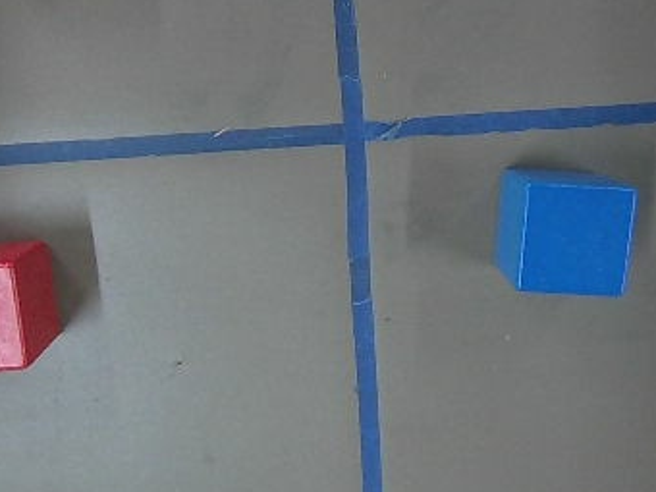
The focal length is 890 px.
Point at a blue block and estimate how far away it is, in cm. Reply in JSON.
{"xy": [564, 220], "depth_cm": 38.6}
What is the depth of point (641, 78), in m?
0.43
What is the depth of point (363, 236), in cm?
43.6
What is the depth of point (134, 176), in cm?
42.9
